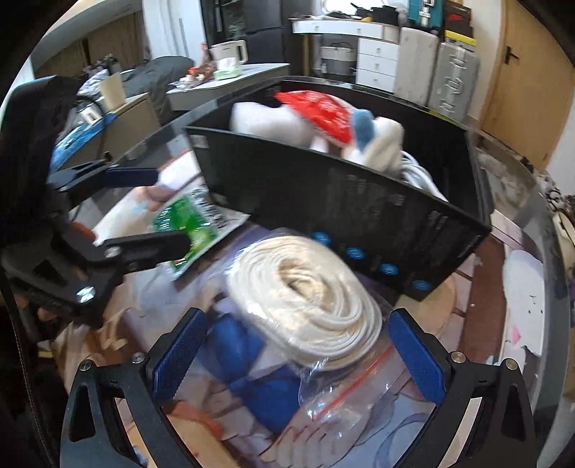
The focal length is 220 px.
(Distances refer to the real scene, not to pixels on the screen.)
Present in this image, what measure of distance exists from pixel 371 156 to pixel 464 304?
0.116 m

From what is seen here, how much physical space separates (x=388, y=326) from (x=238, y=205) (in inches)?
4.66

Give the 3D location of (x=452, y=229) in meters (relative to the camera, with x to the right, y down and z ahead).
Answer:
(0.059, -0.008, 0.069)

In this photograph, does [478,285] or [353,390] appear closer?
[353,390]

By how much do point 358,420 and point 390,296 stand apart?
0.245 ft

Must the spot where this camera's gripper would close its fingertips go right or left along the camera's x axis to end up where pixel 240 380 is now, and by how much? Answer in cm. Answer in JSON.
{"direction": "left", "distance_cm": 3.2}

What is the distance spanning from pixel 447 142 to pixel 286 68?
1345 millimetres

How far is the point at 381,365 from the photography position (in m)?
0.102

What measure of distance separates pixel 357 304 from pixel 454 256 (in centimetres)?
5.1

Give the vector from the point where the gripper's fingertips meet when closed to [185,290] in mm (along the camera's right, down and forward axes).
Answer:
(-75, -9, 1)

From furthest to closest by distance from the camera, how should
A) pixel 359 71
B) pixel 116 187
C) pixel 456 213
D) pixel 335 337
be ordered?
1. pixel 359 71
2. pixel 116 187
3. pixel 335 337
4. pixel 456 213

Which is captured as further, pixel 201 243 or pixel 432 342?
pixel 201 243

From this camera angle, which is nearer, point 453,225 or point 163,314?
point 453,225

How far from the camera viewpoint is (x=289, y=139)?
138 millimetres

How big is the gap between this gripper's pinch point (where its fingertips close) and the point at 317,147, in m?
0.102

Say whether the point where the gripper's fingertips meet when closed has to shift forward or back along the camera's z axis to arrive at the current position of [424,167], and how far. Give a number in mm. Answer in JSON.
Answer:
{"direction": "forward", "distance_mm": 30}

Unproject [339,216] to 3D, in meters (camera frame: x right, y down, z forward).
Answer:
(0.019, -0.015, 0.100)

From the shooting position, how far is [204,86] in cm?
80.9

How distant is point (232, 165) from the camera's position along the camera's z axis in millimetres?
112

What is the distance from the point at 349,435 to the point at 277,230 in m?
0.128

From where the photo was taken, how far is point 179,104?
0.967m

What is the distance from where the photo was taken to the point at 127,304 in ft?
0.402

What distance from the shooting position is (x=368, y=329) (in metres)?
0.101

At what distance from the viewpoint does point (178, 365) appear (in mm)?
69

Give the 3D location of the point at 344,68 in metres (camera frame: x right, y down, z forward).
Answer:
(0.416, -1.635, 1.474)

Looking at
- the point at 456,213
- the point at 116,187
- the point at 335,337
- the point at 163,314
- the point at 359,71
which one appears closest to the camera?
the point at 456,213

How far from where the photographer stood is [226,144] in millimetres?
101
